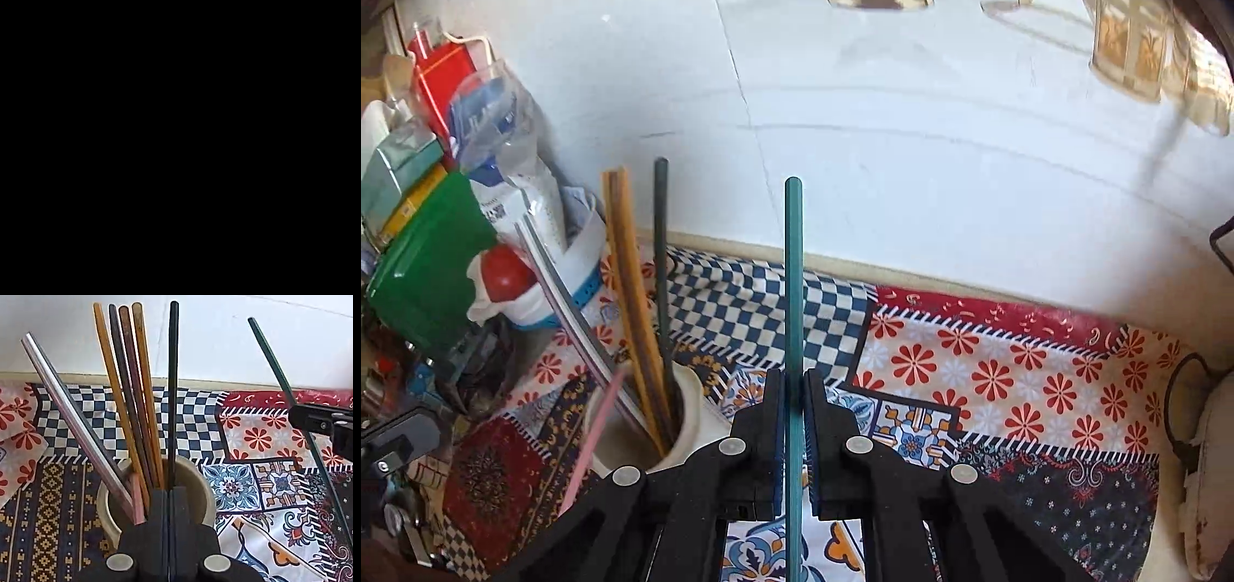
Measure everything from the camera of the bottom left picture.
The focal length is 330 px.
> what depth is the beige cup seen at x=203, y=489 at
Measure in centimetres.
The beige cup seen at x=203, y=489 sits about 26.4 centimetres away.
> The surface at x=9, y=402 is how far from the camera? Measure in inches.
Depth: 15.2 inches.
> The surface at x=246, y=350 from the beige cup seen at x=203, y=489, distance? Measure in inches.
Roughly 8.1 inches in a straight line.
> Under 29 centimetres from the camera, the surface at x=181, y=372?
no
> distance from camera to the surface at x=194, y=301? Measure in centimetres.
Roughly 33.1 centimetres from the viewpoint.
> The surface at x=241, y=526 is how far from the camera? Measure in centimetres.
34.9 centimetres, roughly.
